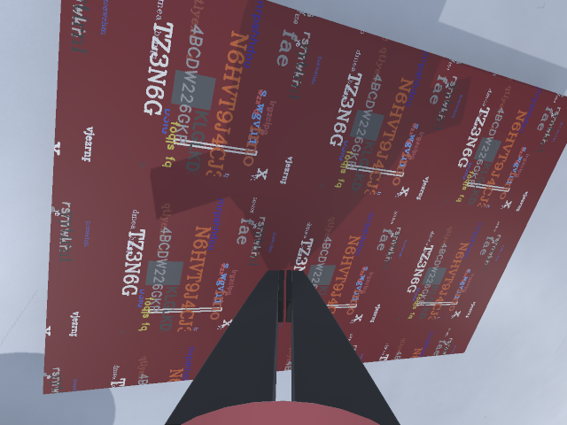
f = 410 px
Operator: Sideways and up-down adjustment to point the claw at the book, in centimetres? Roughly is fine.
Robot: left 0; up 4
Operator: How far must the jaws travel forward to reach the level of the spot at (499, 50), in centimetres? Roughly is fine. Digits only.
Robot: 7
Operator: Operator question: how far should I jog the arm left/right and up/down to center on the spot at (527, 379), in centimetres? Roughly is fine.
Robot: right 22; down 19
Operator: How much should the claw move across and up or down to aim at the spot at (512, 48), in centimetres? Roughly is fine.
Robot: right 12; up 9
